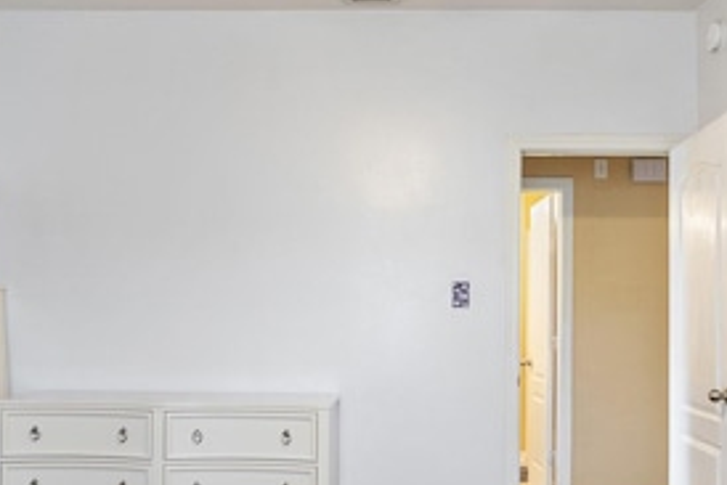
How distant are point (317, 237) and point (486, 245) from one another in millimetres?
799

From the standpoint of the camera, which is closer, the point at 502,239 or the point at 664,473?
the point at 502,239

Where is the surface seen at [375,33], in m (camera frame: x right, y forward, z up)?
(0.05, 3.82, 0.95)

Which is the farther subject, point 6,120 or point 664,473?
point 664,473

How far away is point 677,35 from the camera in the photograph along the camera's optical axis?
149 inches

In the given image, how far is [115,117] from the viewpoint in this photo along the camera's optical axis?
3.82 meters

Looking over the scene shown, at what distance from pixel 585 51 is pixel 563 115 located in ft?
1.02

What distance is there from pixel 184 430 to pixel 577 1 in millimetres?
2577

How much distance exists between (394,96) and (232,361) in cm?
146

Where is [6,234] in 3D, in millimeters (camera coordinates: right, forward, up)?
(-1713, 3752, 20)

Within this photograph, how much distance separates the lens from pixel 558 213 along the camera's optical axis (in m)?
4.97

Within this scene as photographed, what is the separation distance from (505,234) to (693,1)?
131 cm

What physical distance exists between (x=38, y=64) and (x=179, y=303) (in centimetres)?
133

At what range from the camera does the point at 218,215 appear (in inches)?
147

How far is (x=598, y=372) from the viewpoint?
4821 millimetres

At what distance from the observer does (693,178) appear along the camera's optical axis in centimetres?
337

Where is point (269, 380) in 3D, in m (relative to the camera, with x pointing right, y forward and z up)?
(-0.45, 3.62, -0.67)

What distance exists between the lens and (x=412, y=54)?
380 centimetres

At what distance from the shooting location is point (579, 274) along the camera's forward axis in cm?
493

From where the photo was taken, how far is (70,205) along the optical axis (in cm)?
377
